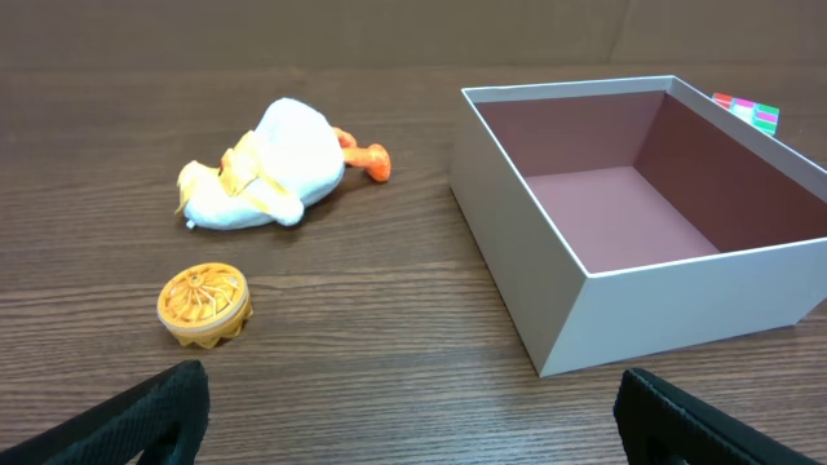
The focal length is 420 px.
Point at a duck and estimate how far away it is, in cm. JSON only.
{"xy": [277, 173], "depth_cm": 30.2}
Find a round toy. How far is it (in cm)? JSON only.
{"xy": [204, 309], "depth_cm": 24.4}
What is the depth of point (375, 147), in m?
0.36
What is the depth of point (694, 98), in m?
0.33
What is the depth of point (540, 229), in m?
0.22
